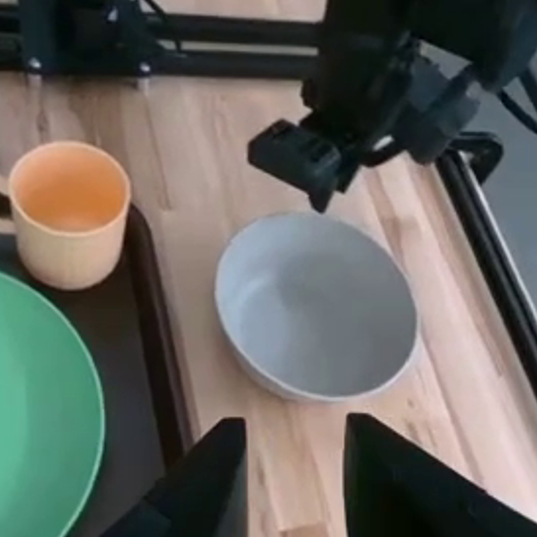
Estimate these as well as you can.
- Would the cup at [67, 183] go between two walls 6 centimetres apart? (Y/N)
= N
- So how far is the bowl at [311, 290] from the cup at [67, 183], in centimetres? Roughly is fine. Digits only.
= 23
